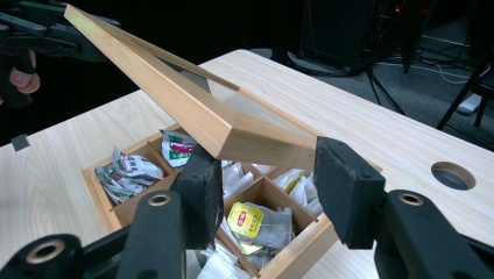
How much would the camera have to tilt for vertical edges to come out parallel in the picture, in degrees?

42

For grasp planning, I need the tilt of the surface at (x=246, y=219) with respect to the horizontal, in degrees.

19

